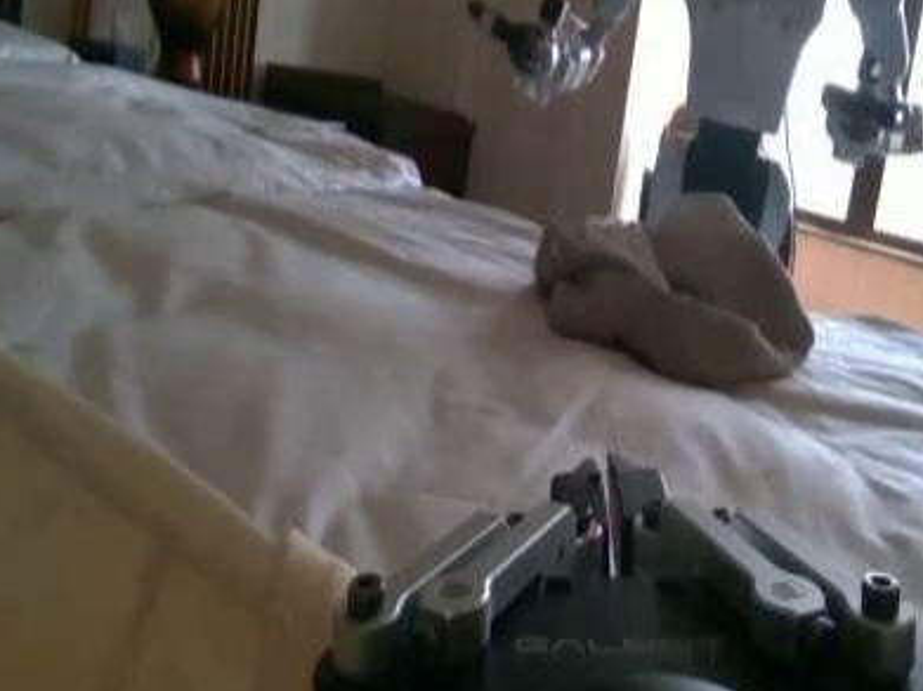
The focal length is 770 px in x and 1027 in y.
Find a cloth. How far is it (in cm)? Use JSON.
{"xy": [723, 336], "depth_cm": 80.1}
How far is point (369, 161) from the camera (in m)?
1.39
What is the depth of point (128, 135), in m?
0.96
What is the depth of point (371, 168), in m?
1.38
